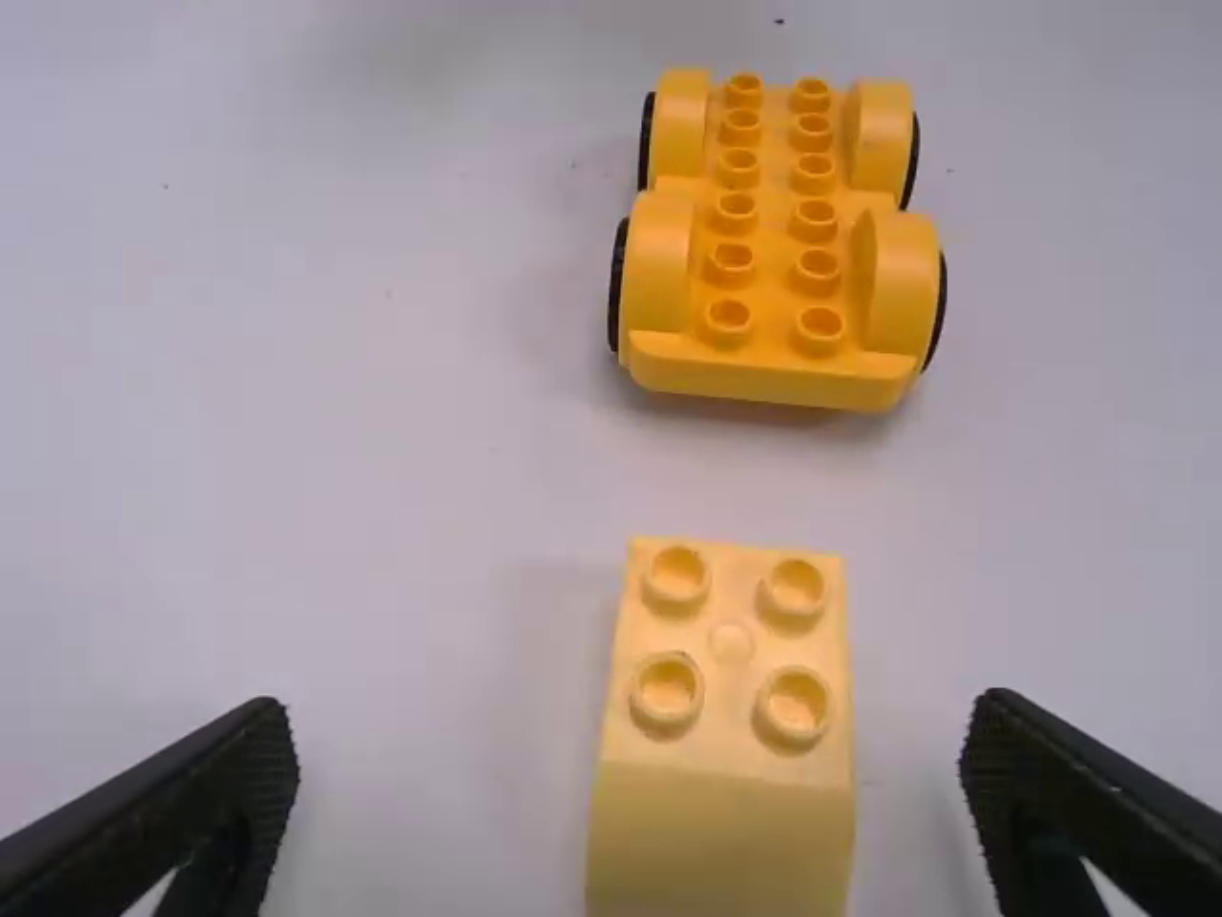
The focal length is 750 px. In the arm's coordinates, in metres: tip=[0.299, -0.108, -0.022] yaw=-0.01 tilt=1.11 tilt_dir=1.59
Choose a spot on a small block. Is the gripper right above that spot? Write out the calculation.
Small block: at (728, 763)
Spot straight below the gripper: (631, 736)
Error right in the picture ≈ 0.013 m
Error up in the picture ≈ -0.003 m
Picture right, in the arm's axes = (cos(yaw), sin(yaw)) = (cos(-0.01), sin(-0.01)) = (1.000, -0.010)
Picture up, in the arm's axes = (-sin(yaw), cos(yaw)) = (0.010, 1.000)
Move = error right × picture right + error up × picture up = 0.013 × (1.000, -0.010) + (-0.003) × (0.010, 1.000) = (0.013, -0.003) m
Target = tip + move = (0.299, -0.108) + (0.013, -0.003) = (0.312, -0.111) m
Length of the move = √(0.013² + (-0.003)²) = 0.013 m
Lined up (within 0.02 m)? 0.013 < 0.02, so yes
